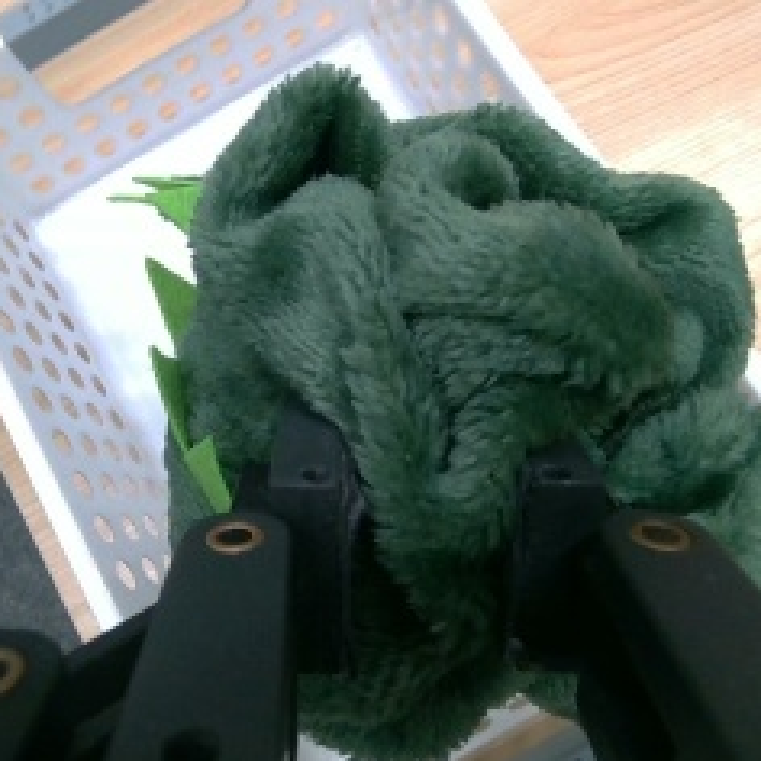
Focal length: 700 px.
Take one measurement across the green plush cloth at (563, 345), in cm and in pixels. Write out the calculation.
Physical size: about 7.7 cm
Edge pixels: (224, 466), (747, 281)
Size in the image = sqrt((747 - 224)^2 + (466 - 281)^2) = 555 px
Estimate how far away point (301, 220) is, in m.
0.08
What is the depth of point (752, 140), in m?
0.26
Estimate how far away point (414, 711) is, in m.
0.09
